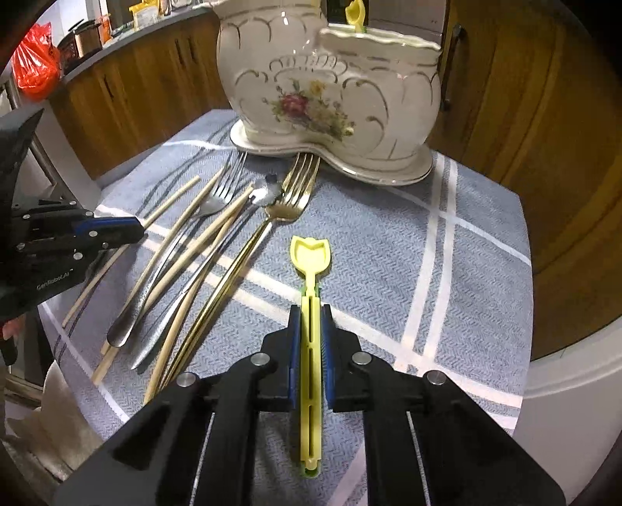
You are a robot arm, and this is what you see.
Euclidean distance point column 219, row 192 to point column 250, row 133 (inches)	2.3
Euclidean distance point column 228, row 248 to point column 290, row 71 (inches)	5.0
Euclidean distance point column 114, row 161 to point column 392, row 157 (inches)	59.6
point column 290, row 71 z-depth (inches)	4.7
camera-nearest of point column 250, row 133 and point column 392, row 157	point column 392, row 157
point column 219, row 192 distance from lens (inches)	7.3
